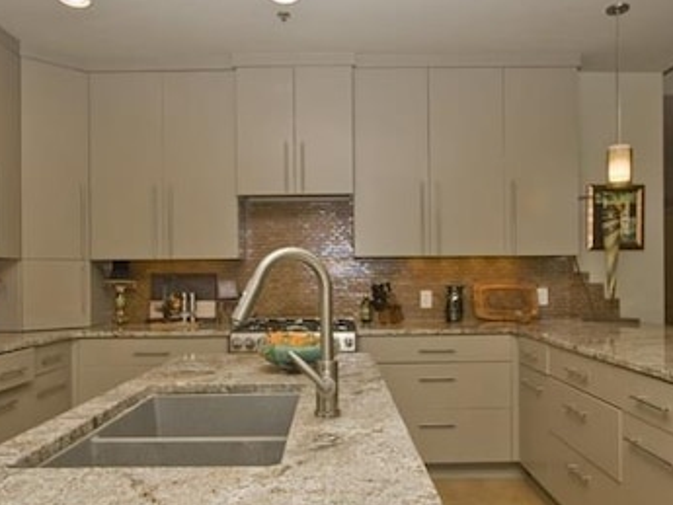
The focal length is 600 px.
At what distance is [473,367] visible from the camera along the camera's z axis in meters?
3.50

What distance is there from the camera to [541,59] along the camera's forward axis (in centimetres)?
380

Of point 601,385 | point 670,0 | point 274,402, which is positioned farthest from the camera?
point 670,0

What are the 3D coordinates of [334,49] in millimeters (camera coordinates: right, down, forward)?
(-13, -1225, 3707)

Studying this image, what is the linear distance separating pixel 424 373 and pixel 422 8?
1989mm

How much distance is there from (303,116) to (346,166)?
16.3 inches

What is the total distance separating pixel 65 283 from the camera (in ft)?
11.9

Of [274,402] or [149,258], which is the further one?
[149,258]

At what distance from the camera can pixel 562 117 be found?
383 cm

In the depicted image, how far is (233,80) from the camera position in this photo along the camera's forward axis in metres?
3.82

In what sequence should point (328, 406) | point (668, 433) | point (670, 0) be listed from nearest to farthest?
point (328, 406) → point (668, 433) → point (670, 0)

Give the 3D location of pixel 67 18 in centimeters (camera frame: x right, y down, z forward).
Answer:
(-141, -122, 320)

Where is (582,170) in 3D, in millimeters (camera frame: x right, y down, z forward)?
(1642, -540, 4048)

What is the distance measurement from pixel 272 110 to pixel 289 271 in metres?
1.07

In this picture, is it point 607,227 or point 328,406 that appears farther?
point 607,227

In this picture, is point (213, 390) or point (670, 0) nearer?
point (213, 390)

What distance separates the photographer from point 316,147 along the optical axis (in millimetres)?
3778

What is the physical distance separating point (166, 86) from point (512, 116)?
218cm

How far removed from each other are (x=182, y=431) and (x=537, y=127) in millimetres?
3062

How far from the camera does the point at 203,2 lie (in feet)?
9.99

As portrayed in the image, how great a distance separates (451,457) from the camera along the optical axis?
3482mm

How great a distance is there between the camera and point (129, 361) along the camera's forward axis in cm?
345

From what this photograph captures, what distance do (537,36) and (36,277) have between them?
127 inches
